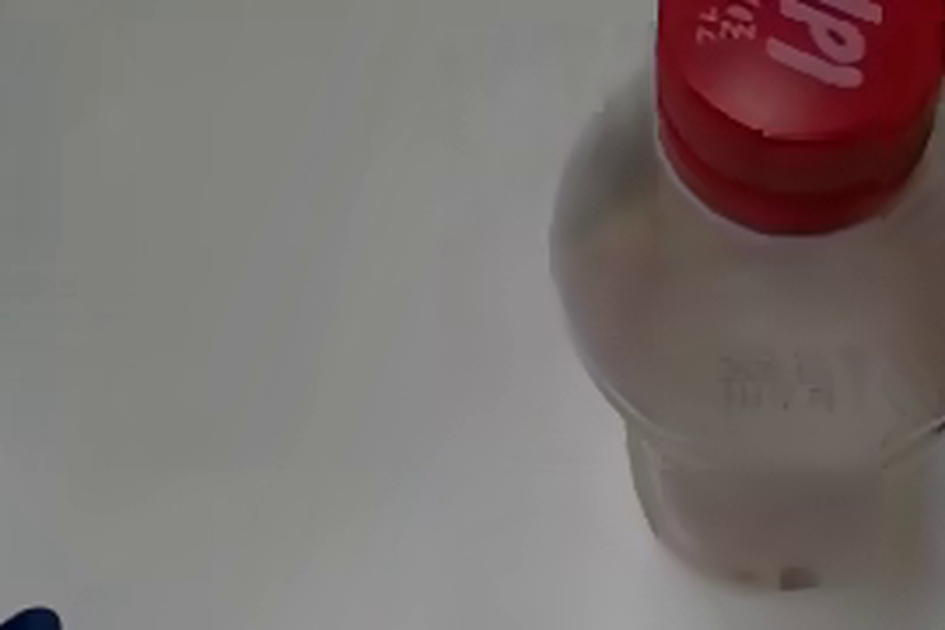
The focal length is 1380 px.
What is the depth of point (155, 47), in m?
0.395
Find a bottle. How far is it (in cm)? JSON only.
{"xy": [796, 239], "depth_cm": 15.8}
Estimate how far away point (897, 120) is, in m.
0.137
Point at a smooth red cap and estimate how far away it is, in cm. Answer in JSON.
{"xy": [778, 61], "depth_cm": 13.8}
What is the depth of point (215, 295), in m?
0.367
